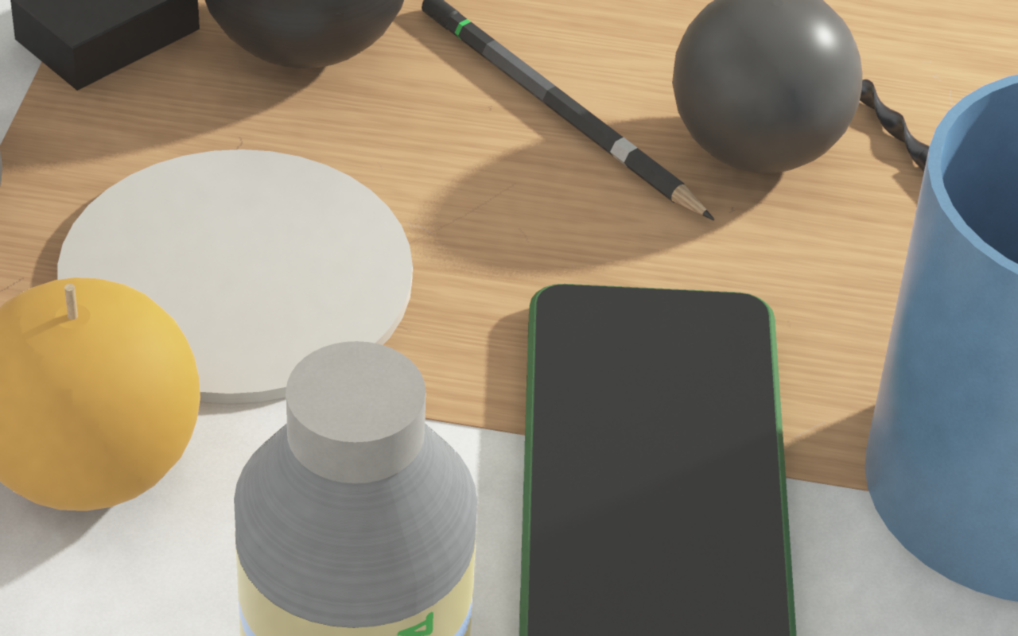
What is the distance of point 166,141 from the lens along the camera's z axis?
0.779 metres

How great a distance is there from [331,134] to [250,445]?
0.427 ft

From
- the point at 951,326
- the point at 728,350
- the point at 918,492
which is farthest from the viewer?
the point at 728,350

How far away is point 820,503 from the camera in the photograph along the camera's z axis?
27.04 inches

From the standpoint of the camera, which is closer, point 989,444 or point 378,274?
point 989,444

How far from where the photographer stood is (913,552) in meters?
0.674

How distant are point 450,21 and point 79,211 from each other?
5.51 inches

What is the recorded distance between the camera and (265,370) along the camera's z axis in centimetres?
70.7

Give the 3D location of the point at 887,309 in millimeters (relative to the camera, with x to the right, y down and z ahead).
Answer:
(110, -2, 740)

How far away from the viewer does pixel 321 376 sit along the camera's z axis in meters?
0.552

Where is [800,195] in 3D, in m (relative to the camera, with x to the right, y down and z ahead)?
(0.088, -0.037, 0.774)

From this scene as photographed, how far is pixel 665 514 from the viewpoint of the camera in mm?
670

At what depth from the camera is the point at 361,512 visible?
1.808 ft

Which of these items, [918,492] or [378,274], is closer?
[918,492]

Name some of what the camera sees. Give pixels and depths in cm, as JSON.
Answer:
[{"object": "bottle", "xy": [355, 508], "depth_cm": 55.1}, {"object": "pencil", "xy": [564, 105], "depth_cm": 79.0}]

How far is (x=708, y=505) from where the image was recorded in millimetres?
673

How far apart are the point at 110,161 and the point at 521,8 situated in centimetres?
14.9

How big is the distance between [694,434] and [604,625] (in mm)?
71
